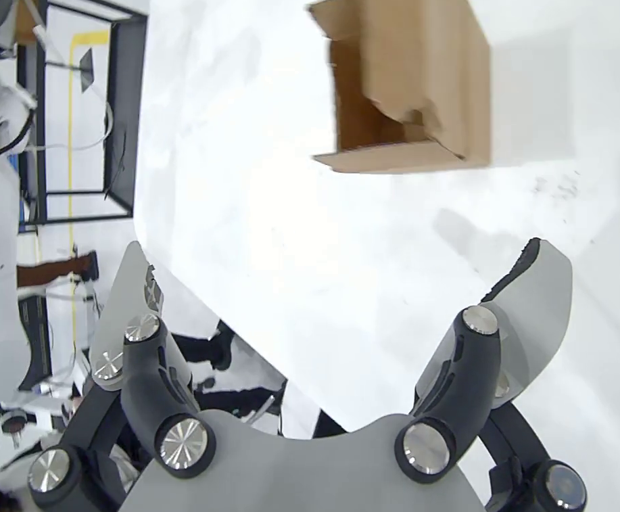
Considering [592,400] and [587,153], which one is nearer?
[587,153]

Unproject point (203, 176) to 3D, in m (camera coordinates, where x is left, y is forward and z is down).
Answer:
(0.151, 0.438, -0.108)

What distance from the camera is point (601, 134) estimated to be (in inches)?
6.65

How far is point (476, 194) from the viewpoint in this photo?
0.223m

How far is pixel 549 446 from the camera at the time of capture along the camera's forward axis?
0.223 m

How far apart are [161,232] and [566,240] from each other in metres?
0.541

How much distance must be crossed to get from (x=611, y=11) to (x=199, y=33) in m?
0.429

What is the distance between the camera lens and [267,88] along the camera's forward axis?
334 millimetres

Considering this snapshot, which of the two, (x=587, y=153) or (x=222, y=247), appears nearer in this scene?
(x=587, y=153)

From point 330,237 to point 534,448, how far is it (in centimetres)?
24.8

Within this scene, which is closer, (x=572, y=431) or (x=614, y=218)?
(x=614, y=218)

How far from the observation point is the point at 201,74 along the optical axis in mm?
404

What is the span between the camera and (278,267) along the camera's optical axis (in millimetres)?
370

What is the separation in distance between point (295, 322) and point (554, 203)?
10.61 inches

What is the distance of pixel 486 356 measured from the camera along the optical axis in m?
0.073

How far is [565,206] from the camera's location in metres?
0.189

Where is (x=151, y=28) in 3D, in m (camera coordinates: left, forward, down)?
(0.249, 0.459, -0.349)

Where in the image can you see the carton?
(420, 80)
